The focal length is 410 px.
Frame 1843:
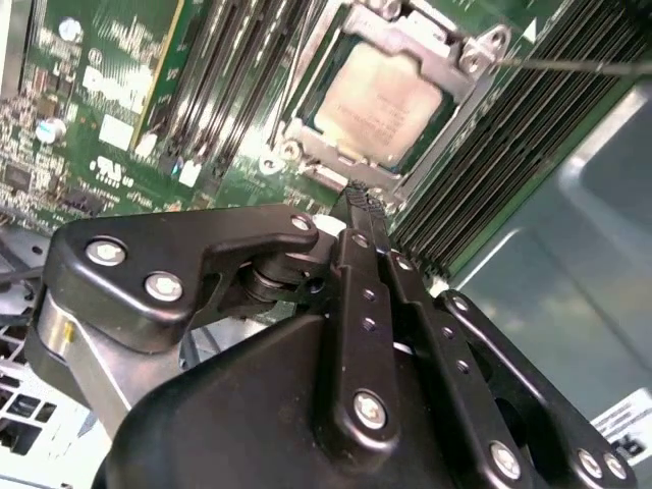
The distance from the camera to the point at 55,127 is 0.17 metres.
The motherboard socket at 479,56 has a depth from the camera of 0.16 metres.
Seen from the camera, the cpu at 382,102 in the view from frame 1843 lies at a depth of 0.17 metres.
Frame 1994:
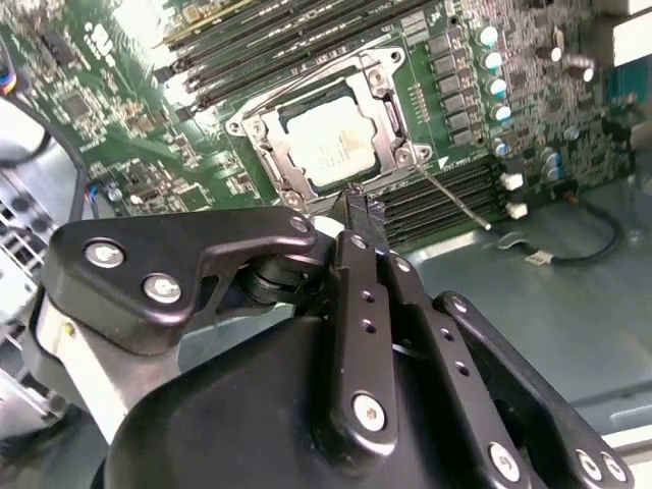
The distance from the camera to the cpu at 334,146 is 0.22 metres.
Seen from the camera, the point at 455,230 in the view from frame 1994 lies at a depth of 0.26 metres.
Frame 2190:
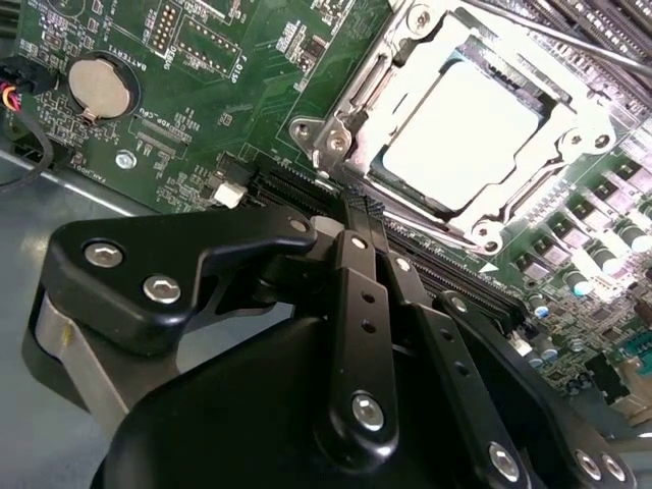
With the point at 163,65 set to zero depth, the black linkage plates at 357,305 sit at -0.05 metres.
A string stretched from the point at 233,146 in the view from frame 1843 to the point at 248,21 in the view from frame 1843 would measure 0.05 metres.
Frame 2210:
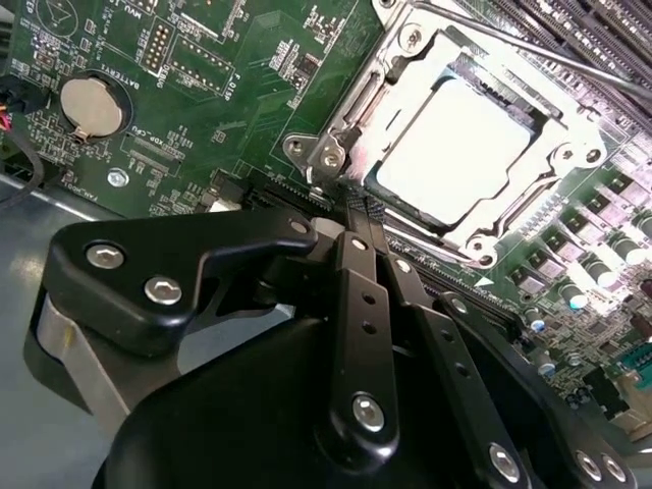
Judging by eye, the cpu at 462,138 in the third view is 0.14 metres from the camera.
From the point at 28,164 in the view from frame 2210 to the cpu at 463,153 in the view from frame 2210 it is 0.15 metres.
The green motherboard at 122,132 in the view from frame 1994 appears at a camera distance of 0.23 metres.
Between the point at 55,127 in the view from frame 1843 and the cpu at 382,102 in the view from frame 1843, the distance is 0.14 metres.
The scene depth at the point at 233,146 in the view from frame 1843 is 0.18 metres.
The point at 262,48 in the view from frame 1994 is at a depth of 0.20 metres.
